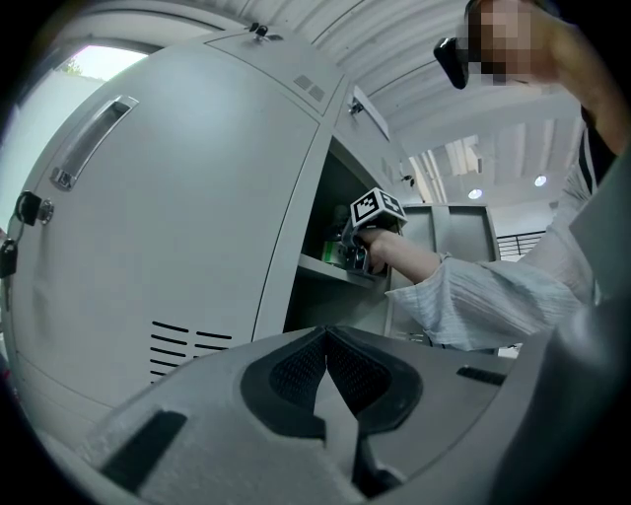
1. Between the point at (328, 119) and the point at (242, 171), what's closest to the camera? Use a full sentence.
Looking at the point at (328, 119) and the point at (242, 171), the camera sits closer to the point at (242, 171).
2. Tell me the distance from the viewpoint to the point at (200, 247). (in centimetres) Roughly is fine. Use a full sentence.
Along the camera's viewing axis, the point at (200, 247) is 10 centimetres out.
3. 5.3 centimetres — is the point at (224, 182) closer than that to the camera? Return a boolean.
false
4. How much distance separates the camera from the point at (270, 127) (centimetres)? Roughly is fine. Use a full sentence.
The point at (270, 127) appears at a camera distance of 15 centimetres.
5. Judge whether the point at (251, 284) lies more than 27 centimetres away from the camera. Return a boolean.
false
6. Find the distance between the point at (224, 182) and the point at (270, 127). (in centimetres) Roughly is fine. Use a full sentence.
In the real scene, the point at (224, 182) and the point at (270, 127) are separated by 10 centimetres, point to point.
7. Give me the range from the camera to the point at (200, 297). (in centimetres) Roughly is fine. Use a full sentence.
The image puts the point at (200, 297) at a depth of 10 centimetres.
